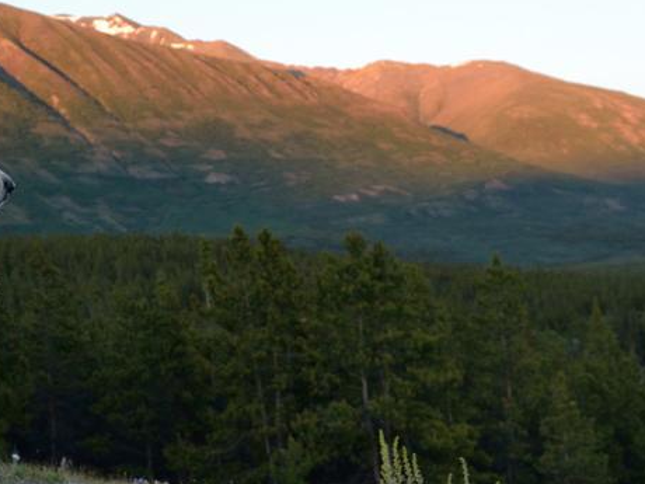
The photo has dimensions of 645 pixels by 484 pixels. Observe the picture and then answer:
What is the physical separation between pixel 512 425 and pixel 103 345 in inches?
854

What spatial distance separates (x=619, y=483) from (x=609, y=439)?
2.29 m

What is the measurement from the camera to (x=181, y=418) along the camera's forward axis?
179 feet

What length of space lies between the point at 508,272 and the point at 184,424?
706 inches

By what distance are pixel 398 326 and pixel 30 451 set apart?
2472 centimetres

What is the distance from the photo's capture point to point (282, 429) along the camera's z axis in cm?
4919

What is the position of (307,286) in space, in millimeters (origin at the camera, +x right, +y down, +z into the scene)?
(-820, 2116, 50461)

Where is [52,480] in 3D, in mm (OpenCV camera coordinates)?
(-2476, 2183, 9504)

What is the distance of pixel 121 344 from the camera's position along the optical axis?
54393 millimetres

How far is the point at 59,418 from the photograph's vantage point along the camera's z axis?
5789cm

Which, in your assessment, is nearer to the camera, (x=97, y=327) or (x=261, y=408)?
(x=261, y=408)

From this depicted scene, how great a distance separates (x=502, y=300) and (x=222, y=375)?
1473 cm

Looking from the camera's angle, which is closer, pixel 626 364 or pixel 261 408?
pixel 261 408

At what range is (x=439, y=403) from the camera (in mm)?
51715

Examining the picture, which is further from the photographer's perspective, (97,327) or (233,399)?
(97,327)

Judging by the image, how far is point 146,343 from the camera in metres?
53.2

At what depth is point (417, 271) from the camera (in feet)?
164

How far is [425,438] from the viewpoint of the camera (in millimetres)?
43932

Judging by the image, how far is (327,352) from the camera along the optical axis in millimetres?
48239

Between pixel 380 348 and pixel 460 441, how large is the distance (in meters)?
5.13

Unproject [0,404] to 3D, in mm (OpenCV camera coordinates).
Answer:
(-14482, 7344, 46260)
